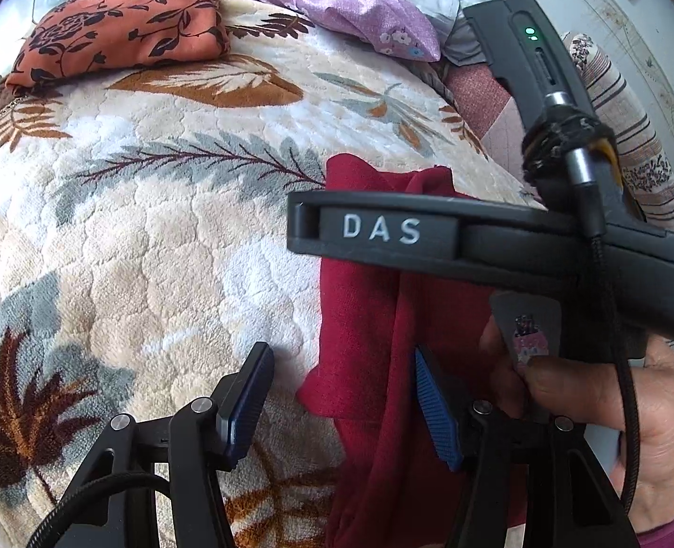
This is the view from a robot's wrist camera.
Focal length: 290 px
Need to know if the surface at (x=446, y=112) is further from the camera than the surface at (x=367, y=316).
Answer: yep
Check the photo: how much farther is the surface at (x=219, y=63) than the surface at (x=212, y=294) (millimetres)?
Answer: 82 mm
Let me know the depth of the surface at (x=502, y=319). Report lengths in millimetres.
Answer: 100 mm
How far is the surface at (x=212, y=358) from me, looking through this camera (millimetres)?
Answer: 107 mm
